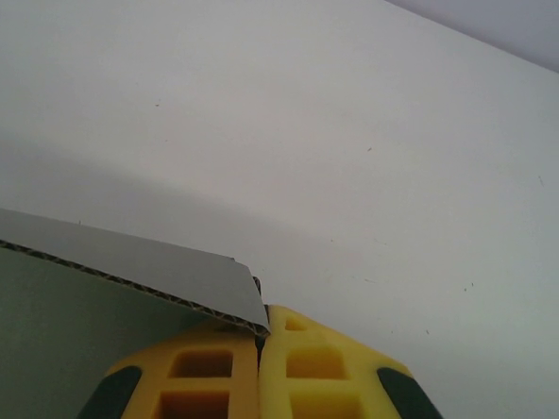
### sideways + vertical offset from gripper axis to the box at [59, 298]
left by 9.8 cm, down by 5.1 cm

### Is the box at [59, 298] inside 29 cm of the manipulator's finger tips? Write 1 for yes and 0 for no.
1

